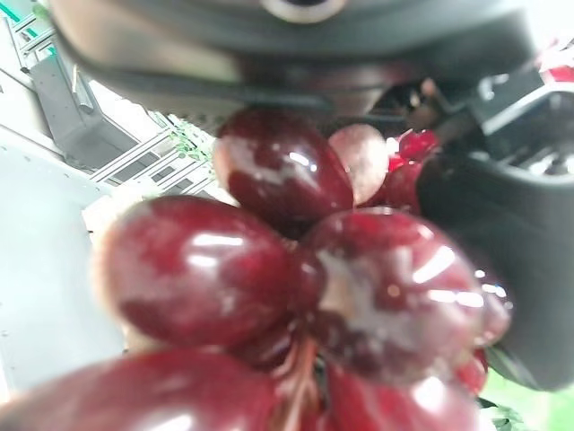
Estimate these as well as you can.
The actual distance between point (446, 384) and point (201, 357) is close to 2 inches.
Looking at point (305, 315) and point (91, 269), the one further back is point (91, 269).
From point (489, 271) to point (305, 315) it is 2 inches.
The segment joining point (460, 388) and point (91, 269) has a length of 27 inches.
